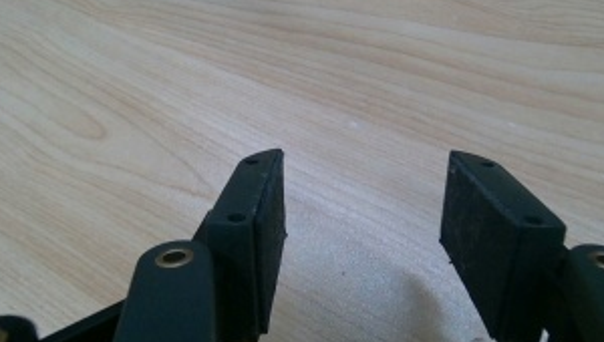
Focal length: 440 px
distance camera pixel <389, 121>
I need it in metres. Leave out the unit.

0.152

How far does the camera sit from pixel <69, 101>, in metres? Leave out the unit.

0.167

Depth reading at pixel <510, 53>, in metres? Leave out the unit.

0.170

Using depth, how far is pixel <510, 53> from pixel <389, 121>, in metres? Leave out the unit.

0.063

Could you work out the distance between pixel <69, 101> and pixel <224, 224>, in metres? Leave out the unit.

0.125

